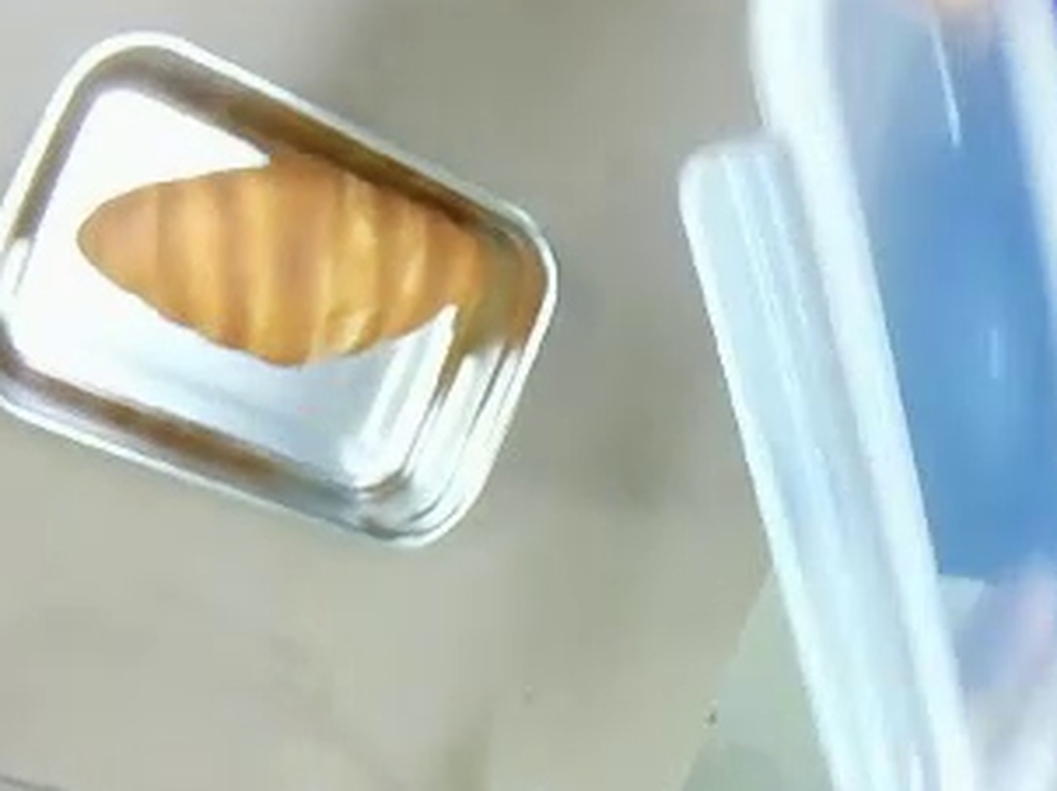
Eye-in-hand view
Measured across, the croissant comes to 7 cm.
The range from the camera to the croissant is 40 cm.
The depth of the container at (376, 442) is 48 cm.
